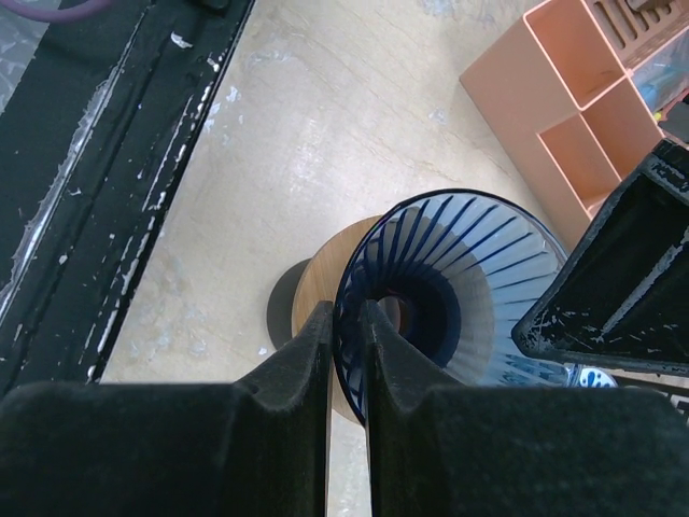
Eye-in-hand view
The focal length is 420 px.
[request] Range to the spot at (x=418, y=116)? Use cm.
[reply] About 37.5 centimetres.
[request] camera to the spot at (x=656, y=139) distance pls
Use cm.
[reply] About 34.3 centimetres.
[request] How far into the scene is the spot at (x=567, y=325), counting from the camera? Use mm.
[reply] About 147 millimetres.
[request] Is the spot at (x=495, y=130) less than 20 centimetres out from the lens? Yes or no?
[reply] No.
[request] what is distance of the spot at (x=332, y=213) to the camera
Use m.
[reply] About 0.342 metres.
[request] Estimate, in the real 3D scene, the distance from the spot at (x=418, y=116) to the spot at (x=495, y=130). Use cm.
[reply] About 7.8 centimetres.
